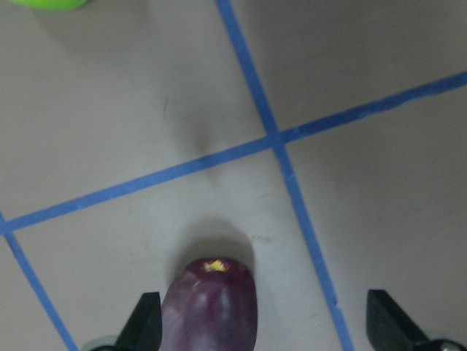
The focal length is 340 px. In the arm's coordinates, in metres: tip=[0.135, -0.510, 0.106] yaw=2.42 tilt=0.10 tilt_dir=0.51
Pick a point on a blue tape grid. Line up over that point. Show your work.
Blue tape grid: pixel (276, 139)
Going straight down, the gripper lands at: (256, 219)
Offset right in the image: about 0.015 m
Offset up in the image: about 0.064 m
Image right, in the arm's axes = (cos(yaw), sin(yaw)) = (cos(2.42), sin(2.42)) = (-0.751, 0.661)
Image up, in the arm's axes = (-sin(yaw), cos(yaw)) = (-0.661, -0.751)
Move = offset right * image right + offset up * image up = 0.015 * (-0.751, 0.661) + 0.064 * (-0.661, -0.751) = (-0.054, -0.038) m
New position = tip + move = (0.135, -0.510) + (-0.054, -0.038) = (0.081, -0.548) m
Distance to move = sqrt((-0.054)^2 + (-0.038)^2) = 0.066 m
Already lined up (within 0.02 m)? 0.066 >= 0.02, so no
